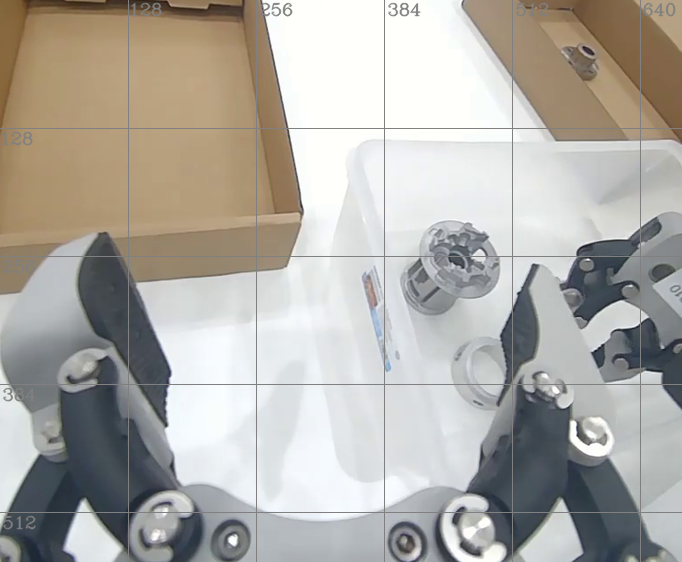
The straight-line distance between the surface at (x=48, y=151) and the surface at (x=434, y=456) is 0.34 meters.
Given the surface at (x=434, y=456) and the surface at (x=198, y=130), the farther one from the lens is the surface at (x=198, y=130).
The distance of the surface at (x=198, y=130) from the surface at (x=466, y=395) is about 0.30 meters.
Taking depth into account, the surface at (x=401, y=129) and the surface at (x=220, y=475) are 0.33 meters apart.
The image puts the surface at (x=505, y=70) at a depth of 0.49 meters.
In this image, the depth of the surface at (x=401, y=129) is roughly 0.41 meters.
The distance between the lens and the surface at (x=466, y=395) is 0.31 meters.
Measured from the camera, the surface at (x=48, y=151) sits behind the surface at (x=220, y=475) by 0.04 meters.
